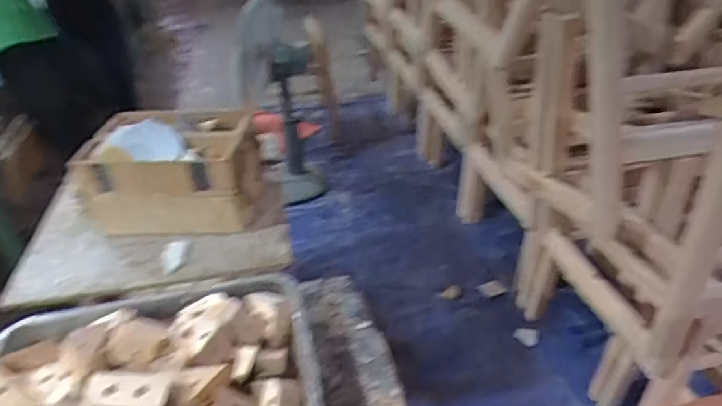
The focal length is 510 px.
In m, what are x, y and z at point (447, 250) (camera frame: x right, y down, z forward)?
(0.322, 0.179, 1.928)

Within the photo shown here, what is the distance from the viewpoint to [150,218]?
1.078 meters

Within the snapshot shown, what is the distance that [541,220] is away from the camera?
113.6 cm

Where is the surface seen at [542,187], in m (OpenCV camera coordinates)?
(0.379, -0.033, 1.076)

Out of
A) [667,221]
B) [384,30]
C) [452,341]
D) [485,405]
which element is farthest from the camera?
[384,30]

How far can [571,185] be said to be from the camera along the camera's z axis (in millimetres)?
1087

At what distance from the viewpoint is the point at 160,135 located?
41.71 inches

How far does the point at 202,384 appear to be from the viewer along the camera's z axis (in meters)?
0.563

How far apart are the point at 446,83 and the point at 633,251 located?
36.68 inches

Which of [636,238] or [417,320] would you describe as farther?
[417,320]

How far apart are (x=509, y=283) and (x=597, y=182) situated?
896 mm

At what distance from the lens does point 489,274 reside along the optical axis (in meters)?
1.821

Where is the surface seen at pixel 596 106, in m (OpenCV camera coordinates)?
(0.513, -0.211, 1.122)

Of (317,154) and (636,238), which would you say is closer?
(636,238)

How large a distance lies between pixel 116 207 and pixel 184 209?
14.3 cm

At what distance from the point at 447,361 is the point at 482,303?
0.269 metres

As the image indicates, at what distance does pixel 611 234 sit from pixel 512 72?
46.5 cm

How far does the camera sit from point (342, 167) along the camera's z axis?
235.7cm

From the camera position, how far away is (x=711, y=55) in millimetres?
1211

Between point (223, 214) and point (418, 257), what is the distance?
1.018m

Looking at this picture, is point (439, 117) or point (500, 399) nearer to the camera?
point (500, 399)

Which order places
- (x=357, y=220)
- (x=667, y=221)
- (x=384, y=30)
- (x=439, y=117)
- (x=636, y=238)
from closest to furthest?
1. (x=636, y=238)
2. (x=667, y=221)
3. (x=439, y=117)
4. (x=357, y=220)
5. (x=384, y=30)

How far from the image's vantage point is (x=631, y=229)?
1.011 meters
